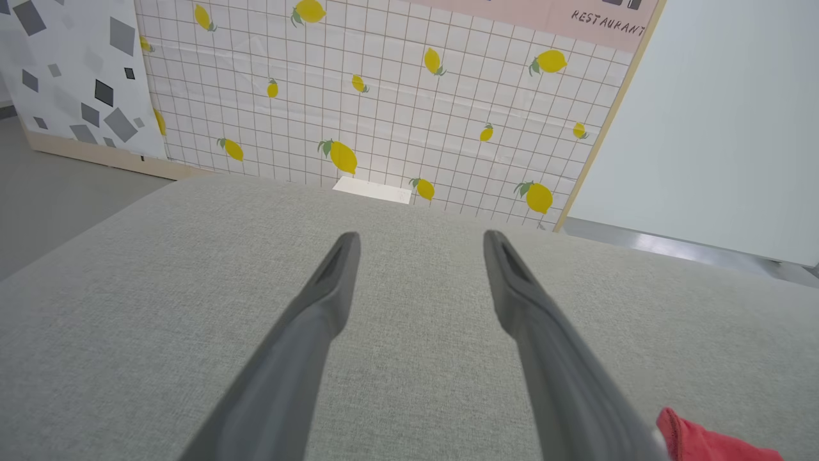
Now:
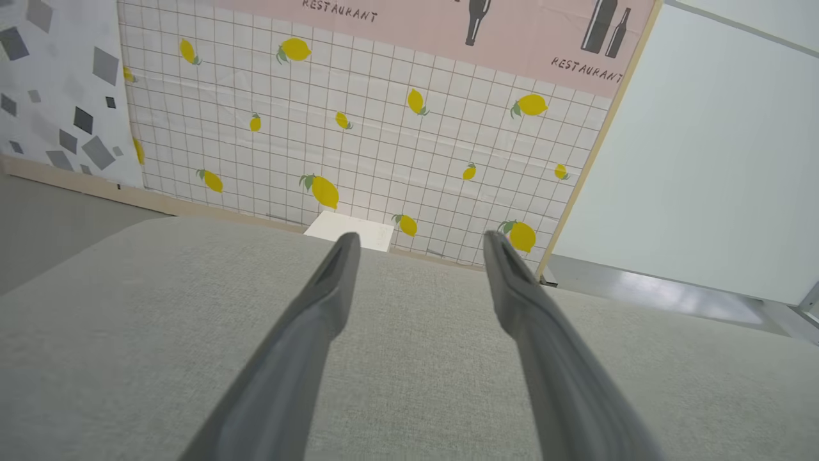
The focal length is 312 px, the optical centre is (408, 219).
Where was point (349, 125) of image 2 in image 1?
[366, 88]
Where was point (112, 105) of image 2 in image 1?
[132, 76]
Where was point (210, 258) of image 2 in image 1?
[253, 207]
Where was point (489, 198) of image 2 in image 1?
[506, 159]
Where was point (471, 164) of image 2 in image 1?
[488, 125]
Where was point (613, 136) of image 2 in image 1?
[633, 94]
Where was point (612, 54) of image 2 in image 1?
[634, 5]
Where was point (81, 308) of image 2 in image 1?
[144, 249]
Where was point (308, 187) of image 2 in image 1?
[326, 153]
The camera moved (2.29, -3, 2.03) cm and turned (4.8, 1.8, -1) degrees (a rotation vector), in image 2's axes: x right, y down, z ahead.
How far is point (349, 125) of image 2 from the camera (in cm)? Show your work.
Same point in image 1: (366, 88)
Lens distortion: small
Corrected for the turn = (366, 88) rotated by (-4.8, -1.8, 1) degrees = (359, 116)
Parallax in x = 359 - 349 = 10 px
Pixels from centre = 359 - 408 = -49 px
Depth = (focal length * move right - pixels from centre * move ahead) / parallax = (312 * 2.29 - (-49) * 2.03) / 10 = (714.48 - (-99.47)) / 10 = 813.95 / 10 = 81.4 cm
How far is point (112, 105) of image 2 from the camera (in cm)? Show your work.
Same point in image 1: (132, 76)
Lens distortion: too large to triangulate
Depth ≈ 85.6 cm
